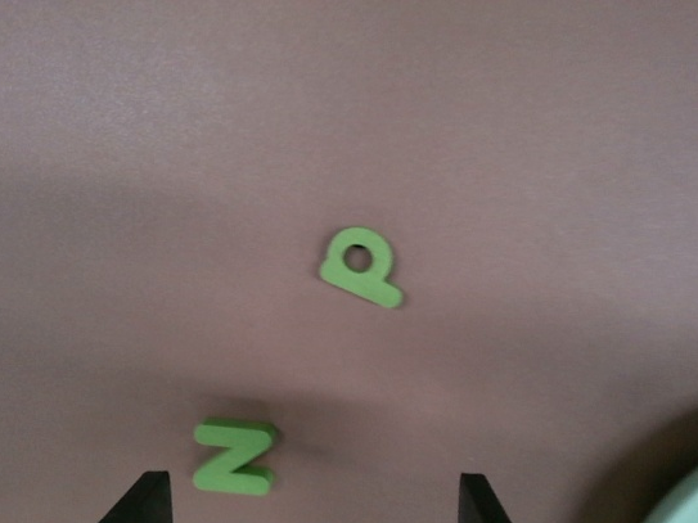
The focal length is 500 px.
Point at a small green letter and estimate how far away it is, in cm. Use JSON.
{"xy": [369, 283], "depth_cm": 18.8}
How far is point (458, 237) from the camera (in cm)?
19.2
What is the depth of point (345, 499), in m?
0.214
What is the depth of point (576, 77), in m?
0.180
